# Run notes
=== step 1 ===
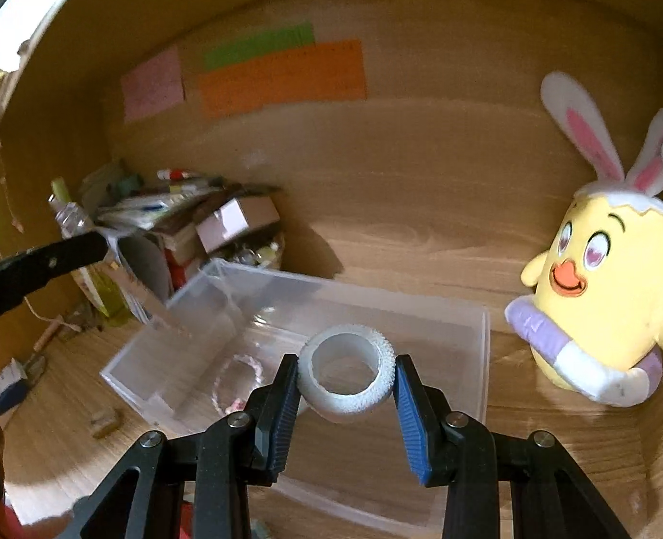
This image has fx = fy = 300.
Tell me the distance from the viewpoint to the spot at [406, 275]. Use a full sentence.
Measured from the camera, the spot at [406, 275] is 351 mm away.
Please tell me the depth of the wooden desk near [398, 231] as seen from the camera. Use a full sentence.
The camera is separated from the wooden desk near [398, 231] by 325 mm.
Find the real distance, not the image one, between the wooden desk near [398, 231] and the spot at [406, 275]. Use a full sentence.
The distance separating the wooden desk near [398, 231] and the spot at [406, 275] is roughly 57 mm.
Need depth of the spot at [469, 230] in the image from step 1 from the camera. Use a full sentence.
The depth of the spot at [469, 230] in the image from step 1 is 294 mm.
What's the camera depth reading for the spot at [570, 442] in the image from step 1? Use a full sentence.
In camera coordinates, the spot at [570, 442] in the image from step 1 has a depth of 151 mm.
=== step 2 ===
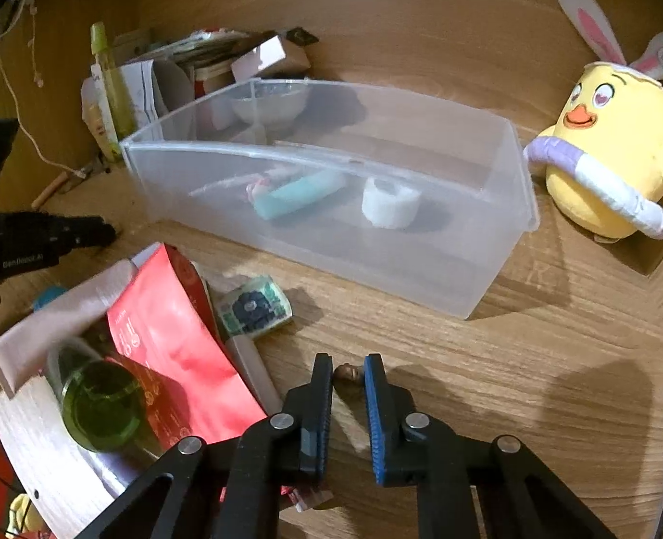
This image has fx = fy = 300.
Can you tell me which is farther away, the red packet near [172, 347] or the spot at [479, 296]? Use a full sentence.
Depth comparison of the red packet near [172, 347] and the spot at [479, 296]: the farther is the spot at [479, 296].
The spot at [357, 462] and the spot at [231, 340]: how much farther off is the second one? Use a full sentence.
Along the optical axis, the spot at [231, 340] is offset behind the spot at [357, 462] by 26 mm.
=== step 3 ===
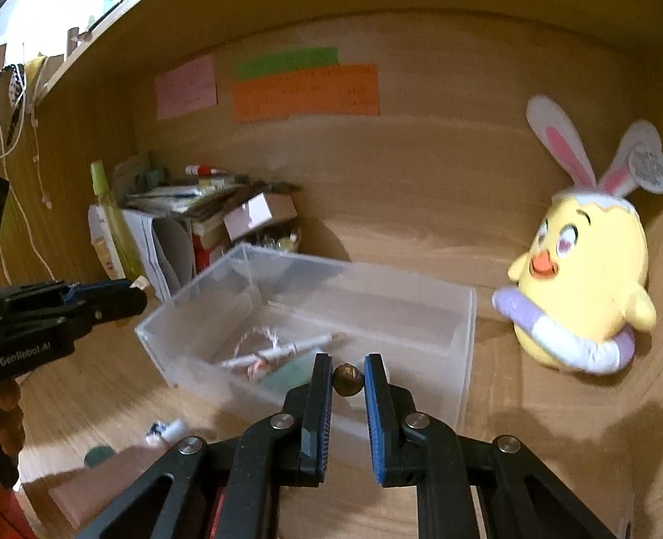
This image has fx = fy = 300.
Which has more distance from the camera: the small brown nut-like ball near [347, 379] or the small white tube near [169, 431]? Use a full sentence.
Depth comparison of the small white tube near [169, 431] and the small brown nut-like ball near [347, 379]: the farther is the small white tube.
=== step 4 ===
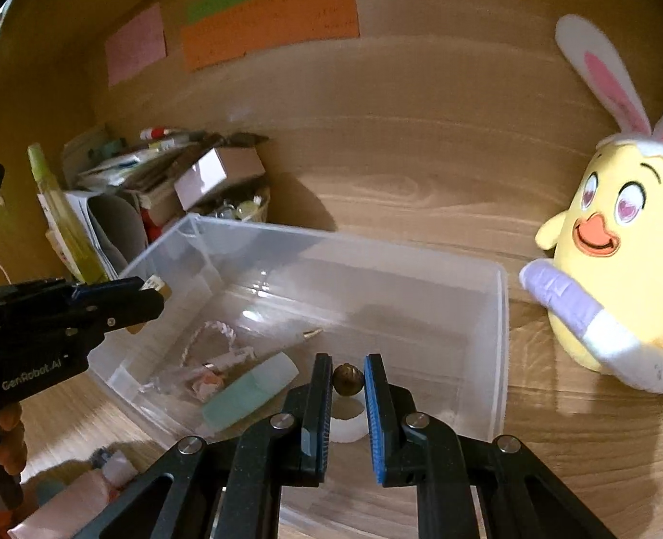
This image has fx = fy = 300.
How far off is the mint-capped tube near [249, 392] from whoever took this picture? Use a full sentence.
As far as I can tell, the mint-capped tube near [249, 392] is 175 mm from the camera.
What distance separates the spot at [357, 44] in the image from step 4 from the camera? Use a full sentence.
The spot at [357, 44] in the image from step 4 is at a depth of 207 mm.
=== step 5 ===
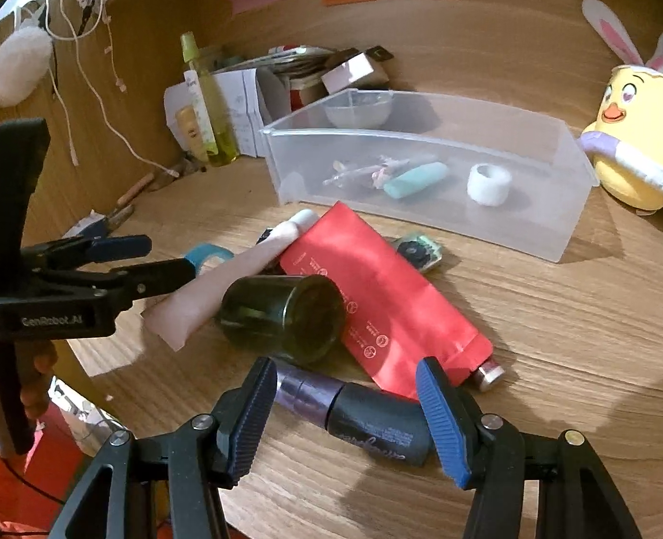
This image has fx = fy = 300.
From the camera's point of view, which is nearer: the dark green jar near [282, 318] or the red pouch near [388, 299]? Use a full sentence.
The nearer to the camera, of the dark green jar near [282, 318] and the red pouch near [388, 299], is the dark green jar.
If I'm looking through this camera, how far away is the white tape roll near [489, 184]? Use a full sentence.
Along the camera's viewing axis, the white tape roll near [489, 184] is 168 mm out.
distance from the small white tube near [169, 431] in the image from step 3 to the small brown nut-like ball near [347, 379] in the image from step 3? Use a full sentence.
Measured point to point, the small white tube near [169, 431] in the image from step 3 and the small brown nut-like ball near [347, 379] in the image from step 3 are 176 mm apart.
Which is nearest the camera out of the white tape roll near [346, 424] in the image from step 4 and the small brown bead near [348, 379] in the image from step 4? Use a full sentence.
Comparing the white tape roll near [346, 424] in the image from step 4 with the small brown bead near [348, 379] in the image from step 4, the nearer to the camera is the small brown bead.
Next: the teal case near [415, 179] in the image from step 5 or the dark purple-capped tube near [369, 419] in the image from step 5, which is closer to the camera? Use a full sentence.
Comparing the teal case near [415, 179] in the image from step 5 and the dark purple-capped tube near [369, 419] in the image from step 5, the smaller distance from the camera belongs to the dark purple-capped tube.
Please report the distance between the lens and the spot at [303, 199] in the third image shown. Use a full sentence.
Looking through the camera, the spot at [303, 199] in the third image shown is about 404 mm away.
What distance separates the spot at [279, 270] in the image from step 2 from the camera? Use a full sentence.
The camera sees the spot at [279, 270] in the image from step 2 at a depth of 179 mm.
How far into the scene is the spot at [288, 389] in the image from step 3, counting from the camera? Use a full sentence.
The z-distance from the camera to the spot at [288, 389] in the image from step 3 is 236 mm.
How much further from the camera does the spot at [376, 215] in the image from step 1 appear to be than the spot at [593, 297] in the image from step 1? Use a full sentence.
Along the viewing axis, the spot at [376, 215] in the image from step 1 lies beyond the spot at [593, 297] in the image from step 1 by 180 mm.
